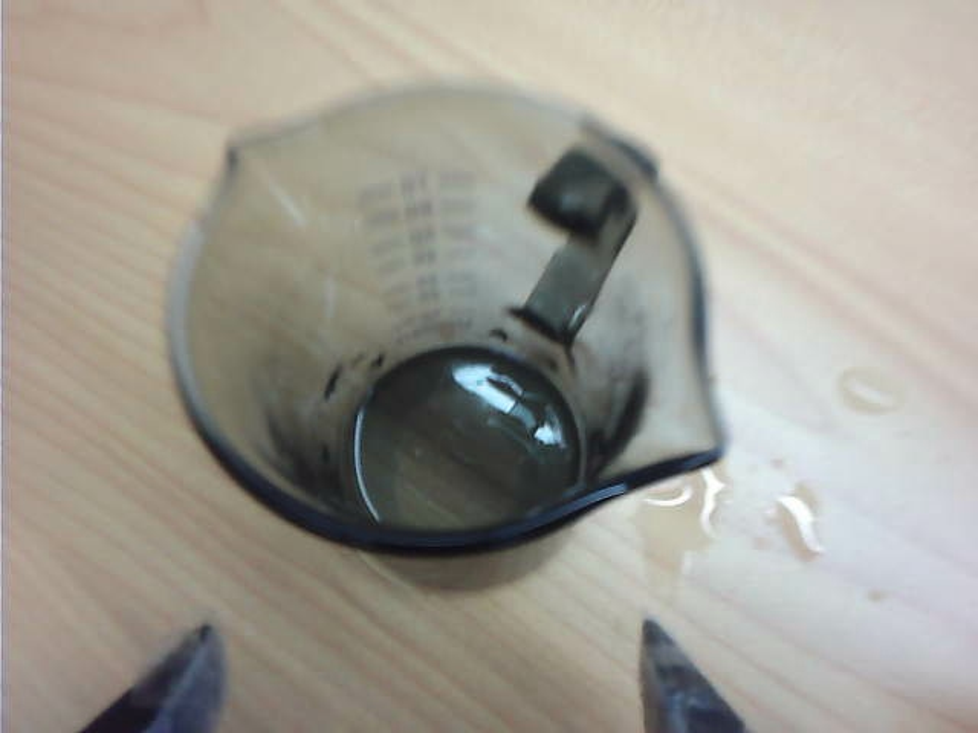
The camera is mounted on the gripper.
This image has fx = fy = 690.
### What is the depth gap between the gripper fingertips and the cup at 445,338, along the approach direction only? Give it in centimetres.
6.0 centimetres

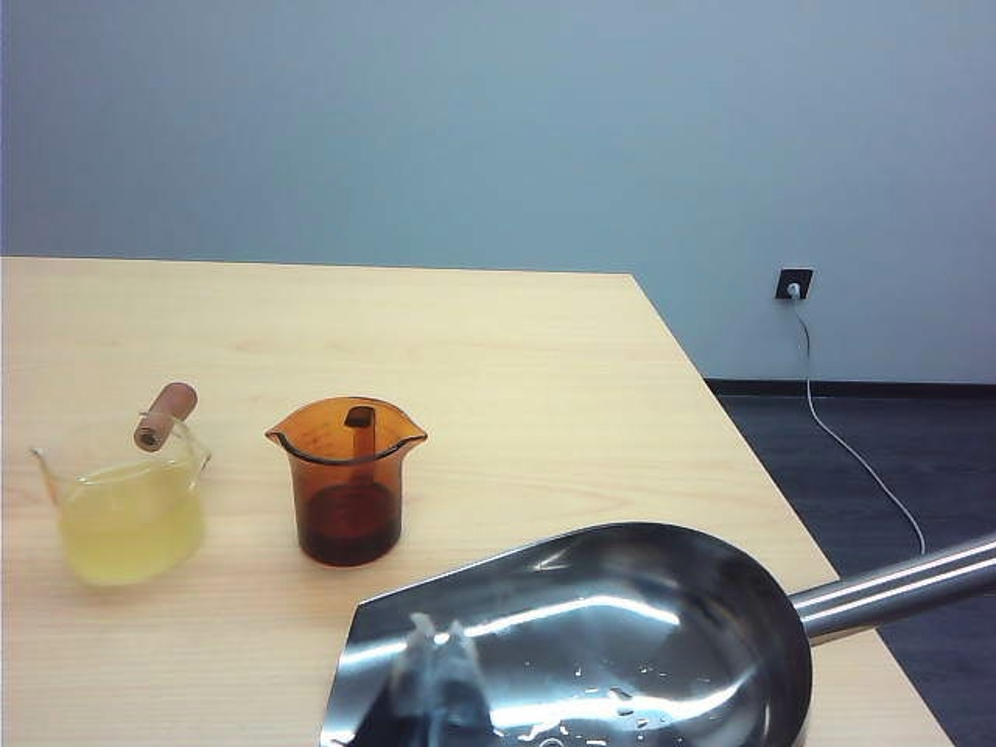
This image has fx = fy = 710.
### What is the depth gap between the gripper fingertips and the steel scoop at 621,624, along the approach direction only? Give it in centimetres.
12.4 centimetres

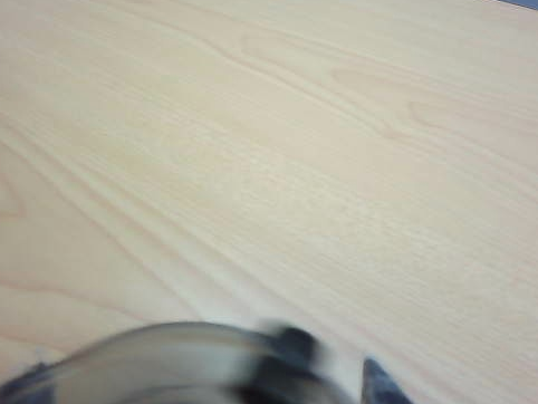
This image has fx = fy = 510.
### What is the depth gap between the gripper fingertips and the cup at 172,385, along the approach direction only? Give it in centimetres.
2.6 centimetres

